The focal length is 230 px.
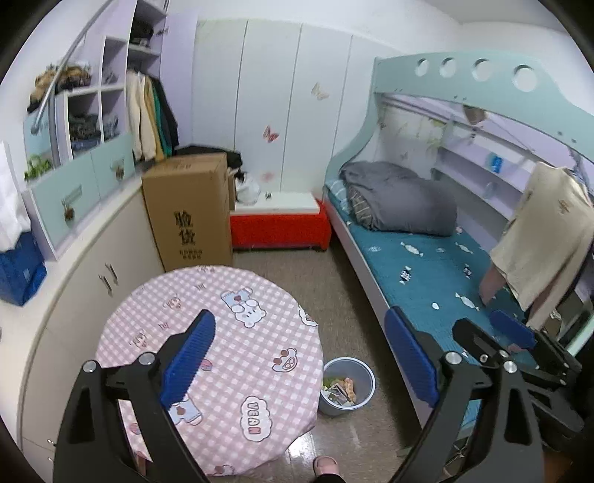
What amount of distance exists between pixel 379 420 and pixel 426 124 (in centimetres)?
232.8

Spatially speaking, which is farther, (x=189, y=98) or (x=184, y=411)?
(x=189, y=98)

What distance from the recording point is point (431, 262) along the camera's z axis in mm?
1263

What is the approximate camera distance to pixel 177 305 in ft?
1.750

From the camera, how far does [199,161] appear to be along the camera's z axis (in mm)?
1134

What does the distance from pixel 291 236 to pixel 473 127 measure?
1.933m

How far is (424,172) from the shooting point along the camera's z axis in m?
1.983

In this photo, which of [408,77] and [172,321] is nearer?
[172,321]

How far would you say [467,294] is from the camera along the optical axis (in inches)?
41.03

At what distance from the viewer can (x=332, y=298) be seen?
5.059 ft

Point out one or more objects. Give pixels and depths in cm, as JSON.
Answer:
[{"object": "cardboard box", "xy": [187, 211], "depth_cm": 112.7}, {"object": "red bench", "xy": [278, 230], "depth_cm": 172.3}, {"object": "bed", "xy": [426, 268], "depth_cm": 121.7}, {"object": "round table", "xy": [222, 297], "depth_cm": 58.0}, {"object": "trash bin", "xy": [366, 375], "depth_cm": 88.0}]

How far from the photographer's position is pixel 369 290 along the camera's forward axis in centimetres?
120.2

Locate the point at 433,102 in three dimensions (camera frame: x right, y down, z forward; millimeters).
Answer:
(1201, -1307, 1476)

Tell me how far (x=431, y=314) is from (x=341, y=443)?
0.761m

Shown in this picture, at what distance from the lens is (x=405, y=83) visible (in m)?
1.050

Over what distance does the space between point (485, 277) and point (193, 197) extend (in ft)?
5.379

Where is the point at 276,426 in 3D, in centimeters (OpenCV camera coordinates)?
(-4.3, 33.5, 33.5)

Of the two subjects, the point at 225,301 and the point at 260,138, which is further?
the point at 260,138
